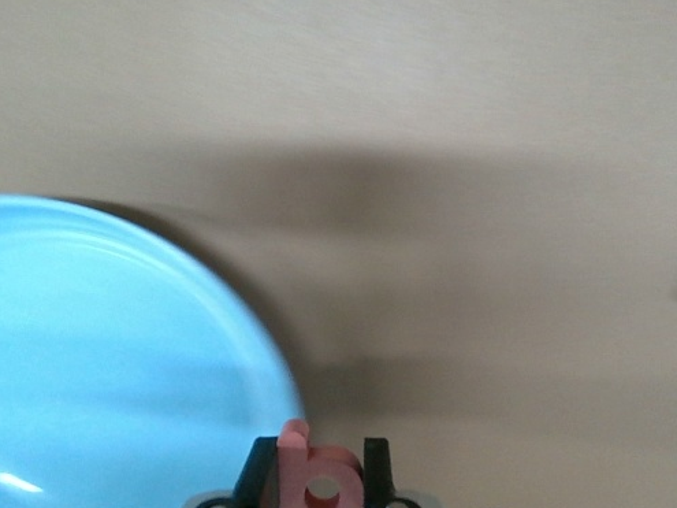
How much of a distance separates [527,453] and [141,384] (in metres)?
0.175

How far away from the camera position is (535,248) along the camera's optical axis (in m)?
0.214

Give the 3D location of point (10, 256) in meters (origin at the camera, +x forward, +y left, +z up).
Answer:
(0.209, 0.128, -0.001)

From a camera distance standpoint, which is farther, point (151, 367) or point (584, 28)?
point (151, 367)

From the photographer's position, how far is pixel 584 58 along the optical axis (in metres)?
0.196

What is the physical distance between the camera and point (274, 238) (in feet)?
0.706

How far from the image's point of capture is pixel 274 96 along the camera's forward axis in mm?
202

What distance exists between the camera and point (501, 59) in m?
0.197

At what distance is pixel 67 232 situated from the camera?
20.4cm

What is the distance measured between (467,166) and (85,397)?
187 mm

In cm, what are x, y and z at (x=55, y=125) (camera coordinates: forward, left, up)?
(20.6, 10.8, 4.9)

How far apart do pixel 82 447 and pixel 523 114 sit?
233mm

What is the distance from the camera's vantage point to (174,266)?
0.665 ft

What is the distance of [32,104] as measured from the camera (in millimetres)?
204

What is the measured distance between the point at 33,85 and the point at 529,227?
7.84 inches

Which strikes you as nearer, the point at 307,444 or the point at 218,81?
the point at 307,444

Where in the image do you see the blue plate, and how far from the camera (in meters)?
(33, 385), 0.227 meters

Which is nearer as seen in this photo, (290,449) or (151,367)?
(290,449)
